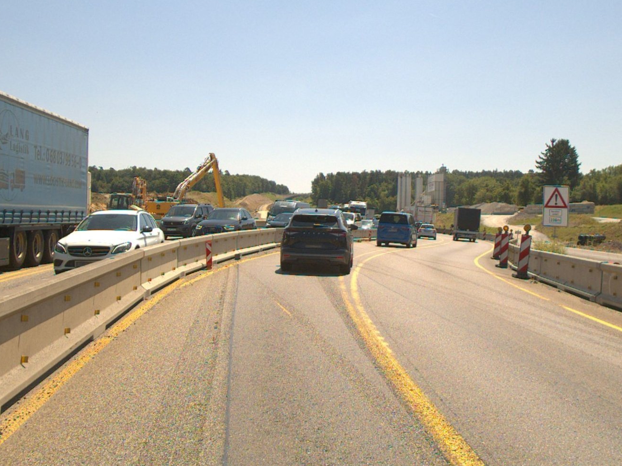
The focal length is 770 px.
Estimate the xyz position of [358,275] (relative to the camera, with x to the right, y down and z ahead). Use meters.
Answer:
(1.19, 1.02, 19.70)

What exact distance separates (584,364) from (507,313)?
14.4 ft

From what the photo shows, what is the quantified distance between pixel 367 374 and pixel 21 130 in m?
14.0

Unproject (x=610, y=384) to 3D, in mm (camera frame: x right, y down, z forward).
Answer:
(2841, 1370, 7442)

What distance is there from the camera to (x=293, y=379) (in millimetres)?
6997

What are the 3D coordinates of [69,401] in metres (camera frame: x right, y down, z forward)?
(-1.93, 1.28, 6.12)

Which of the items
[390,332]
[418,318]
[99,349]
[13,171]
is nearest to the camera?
[99,349]

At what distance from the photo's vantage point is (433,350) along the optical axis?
8900mm

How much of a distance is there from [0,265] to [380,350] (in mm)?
11961

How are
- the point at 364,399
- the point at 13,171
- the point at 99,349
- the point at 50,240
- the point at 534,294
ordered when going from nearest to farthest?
1. the point at 364,399
2. the point at 99,349
3. the point at 534,294
4. the point at 13,171
5. the point at 50,240

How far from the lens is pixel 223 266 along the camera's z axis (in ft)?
66.5

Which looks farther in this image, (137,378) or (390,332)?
(390,332)

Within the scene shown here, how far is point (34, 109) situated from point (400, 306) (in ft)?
38.1

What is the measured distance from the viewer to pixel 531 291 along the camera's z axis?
57.5 ft

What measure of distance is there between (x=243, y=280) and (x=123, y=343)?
26.3ft

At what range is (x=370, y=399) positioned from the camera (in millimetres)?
6356

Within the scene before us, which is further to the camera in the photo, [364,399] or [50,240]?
[50,240]

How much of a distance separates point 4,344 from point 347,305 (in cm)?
737

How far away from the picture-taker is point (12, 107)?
698 inches

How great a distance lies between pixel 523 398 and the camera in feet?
21.8

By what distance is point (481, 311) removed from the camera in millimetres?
12985

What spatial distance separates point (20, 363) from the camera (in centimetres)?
630

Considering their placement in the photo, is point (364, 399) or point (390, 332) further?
point (390, 332)
